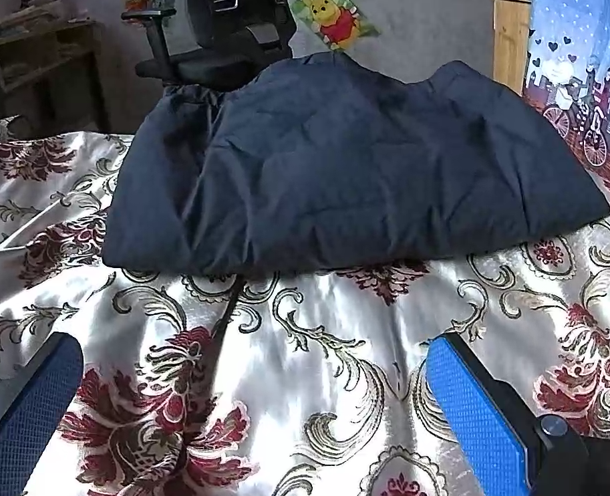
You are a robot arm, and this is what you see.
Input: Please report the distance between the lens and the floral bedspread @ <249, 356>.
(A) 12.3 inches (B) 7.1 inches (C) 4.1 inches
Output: (A) 12.3 inches
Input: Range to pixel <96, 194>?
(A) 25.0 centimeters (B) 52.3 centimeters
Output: (B) 52.3 centimeters
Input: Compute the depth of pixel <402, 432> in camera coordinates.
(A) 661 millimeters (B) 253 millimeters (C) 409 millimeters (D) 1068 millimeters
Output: (B) 253 millimeters
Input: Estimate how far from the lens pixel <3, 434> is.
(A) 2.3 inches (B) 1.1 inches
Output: (A) 2.3 inches
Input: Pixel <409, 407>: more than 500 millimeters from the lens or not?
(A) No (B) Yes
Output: (A) No
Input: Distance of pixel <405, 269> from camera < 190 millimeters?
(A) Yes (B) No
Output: (B) No
